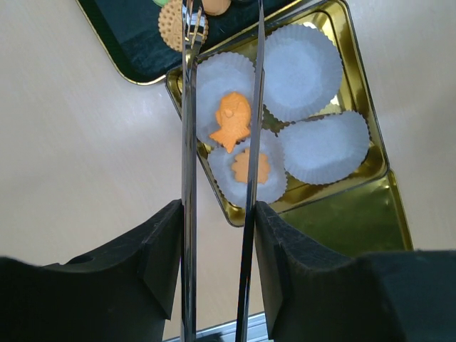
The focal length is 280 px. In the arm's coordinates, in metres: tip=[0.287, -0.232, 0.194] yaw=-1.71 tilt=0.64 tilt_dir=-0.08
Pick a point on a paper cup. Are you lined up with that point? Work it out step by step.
Paper cup: pixel (303, 63)
Spot straight below the gripper: (231, 152)
Offset right in the picture ≈ 0.073 m
Offset up in the picture ≈ 0.091 m
Picture right, in the arm's axes = (cos(yaw), sin(yaw)) = (cos(-1.71), sin(-1.71)) = (-0.139, -0.990)
Picture up, in the arm's axes = (-sin(yaw), cos(yaw)) = (0.990, -0.139)
Move = offset right × picture right + offset up × picture up = 0.073 × (-0.139, -0.990) + 0.091 × (0.990, -0.139) = (0.080, -0.085) m
New position = tip + move = (0.287, -0.232) + (0.080, -0.085) = (0.367, -0.317) m
Distance to move = √(0.080² + (-0.085)²) = 0.117 m
Lined up (within 0.02 m)? 0.117 ≥ 0.02, so no
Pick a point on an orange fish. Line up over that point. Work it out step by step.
Orange fish: pixel (233, 115)
Spot straight below the gripper: (231, 152)
Offset right in the picture ≈ 0.002 m
Offset up in the picture ≈ 0.041 m
Picture right, in the arm's axes = (cos(yaw), sin(yaw)) = (cos(-1.71), sin(-1.71)) = (-0.139, -0.990)
Picture up, in the arm's axes = (-sin(yaw), cos(yaw)) = (0.990, -0.139)
Move = offset right × picture right + offset up × picture up = 0.002 × (-0.139, -0.990) + 0.041 × (0.990, -0.139) = (0.040, -0.008) m
New position = tip + move = (0.287, -0.232) + (0.040, -0.008) = (0.327, -0.240) m
Distance to move = √(0.040² + (-0.008)²) = 0.041 m
Lined up to begin with (within 0.02 m)? 0.041 ≥ 0.02, so no
